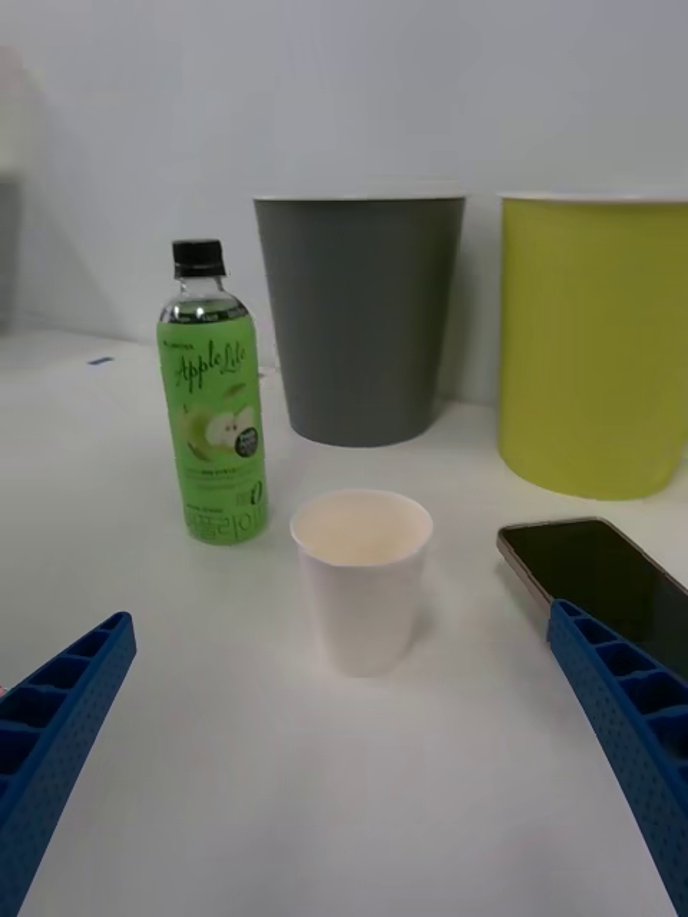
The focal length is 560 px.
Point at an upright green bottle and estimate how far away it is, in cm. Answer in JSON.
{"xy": [212, 416], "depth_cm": 36.3}
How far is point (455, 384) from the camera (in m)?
0.67
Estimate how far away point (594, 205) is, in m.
0.36
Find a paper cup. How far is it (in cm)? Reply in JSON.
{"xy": [364, 579], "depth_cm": 25.9}
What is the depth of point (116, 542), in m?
0.42
